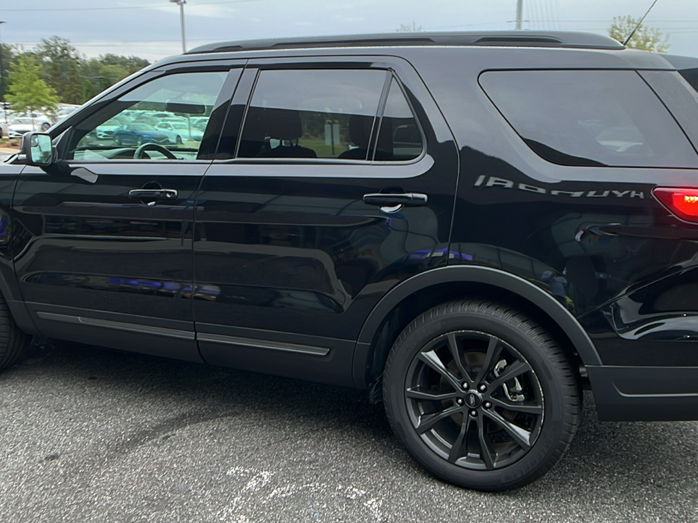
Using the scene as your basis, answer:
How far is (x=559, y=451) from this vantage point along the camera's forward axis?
9.63ft

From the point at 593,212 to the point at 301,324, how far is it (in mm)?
1387

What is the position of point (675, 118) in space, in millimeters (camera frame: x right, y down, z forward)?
(1209, -530, 2756)

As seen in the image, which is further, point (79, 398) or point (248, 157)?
point (79, 398)

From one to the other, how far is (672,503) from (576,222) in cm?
125

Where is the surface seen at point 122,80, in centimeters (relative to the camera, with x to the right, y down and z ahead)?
(-116, -93, 406)

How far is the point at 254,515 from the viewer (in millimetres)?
2966

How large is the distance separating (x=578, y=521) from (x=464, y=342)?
0.83 m

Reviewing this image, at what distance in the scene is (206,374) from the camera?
4.66 metres

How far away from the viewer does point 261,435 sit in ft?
12.2

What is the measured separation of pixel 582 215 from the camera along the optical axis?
110 inches

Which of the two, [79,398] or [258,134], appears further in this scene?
[79,398]

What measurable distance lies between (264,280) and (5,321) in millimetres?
1806

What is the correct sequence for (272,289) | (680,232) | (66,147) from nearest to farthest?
1. (680,232)
2. (272,289)
3. (66,147)

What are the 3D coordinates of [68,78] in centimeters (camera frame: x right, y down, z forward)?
(-2551, -1667, 7210)

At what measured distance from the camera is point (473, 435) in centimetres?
315

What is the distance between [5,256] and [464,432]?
2749 millimetres

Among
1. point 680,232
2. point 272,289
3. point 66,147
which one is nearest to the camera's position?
point 680,232

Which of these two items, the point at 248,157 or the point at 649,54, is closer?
the point at 649,54

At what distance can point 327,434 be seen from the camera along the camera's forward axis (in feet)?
12.2

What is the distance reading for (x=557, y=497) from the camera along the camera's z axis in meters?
3.07

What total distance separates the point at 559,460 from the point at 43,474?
2204 millimetres

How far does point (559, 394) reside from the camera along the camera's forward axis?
2878mm
